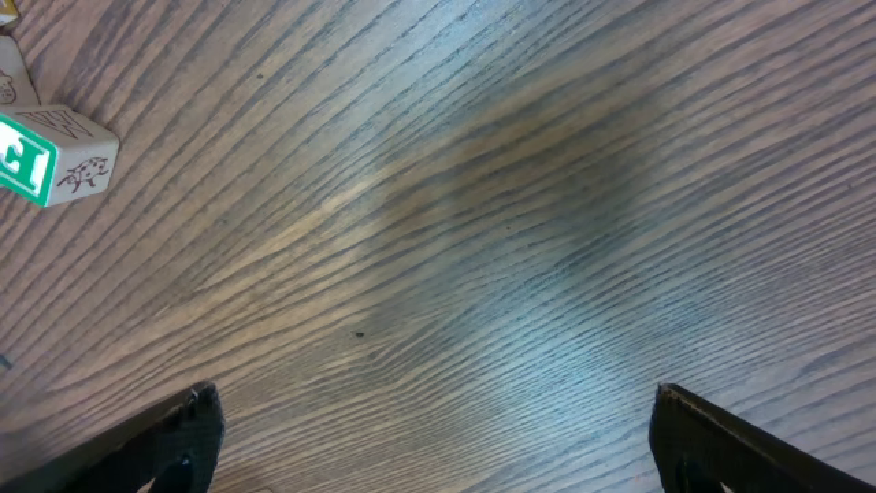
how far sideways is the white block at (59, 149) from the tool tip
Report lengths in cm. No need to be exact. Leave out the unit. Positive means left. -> 15
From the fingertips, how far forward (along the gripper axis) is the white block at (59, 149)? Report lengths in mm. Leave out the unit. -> 99
